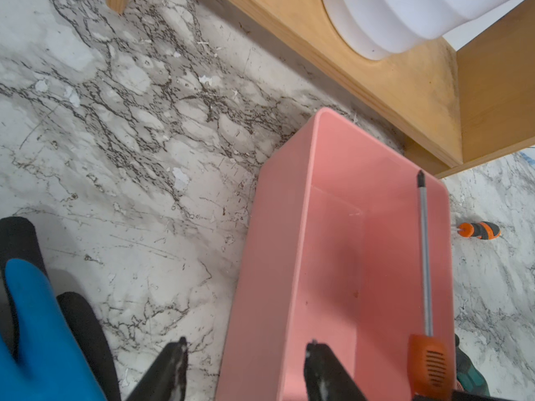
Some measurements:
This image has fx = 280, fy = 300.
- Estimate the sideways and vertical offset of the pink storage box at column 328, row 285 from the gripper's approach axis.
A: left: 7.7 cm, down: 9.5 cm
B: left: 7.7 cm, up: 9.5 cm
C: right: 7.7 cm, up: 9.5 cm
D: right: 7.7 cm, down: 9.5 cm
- D
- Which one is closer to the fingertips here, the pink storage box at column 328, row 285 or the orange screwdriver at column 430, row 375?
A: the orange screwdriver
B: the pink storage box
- A
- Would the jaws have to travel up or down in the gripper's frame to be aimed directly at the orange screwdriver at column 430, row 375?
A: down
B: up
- A
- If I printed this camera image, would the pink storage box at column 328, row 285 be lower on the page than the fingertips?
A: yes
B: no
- B
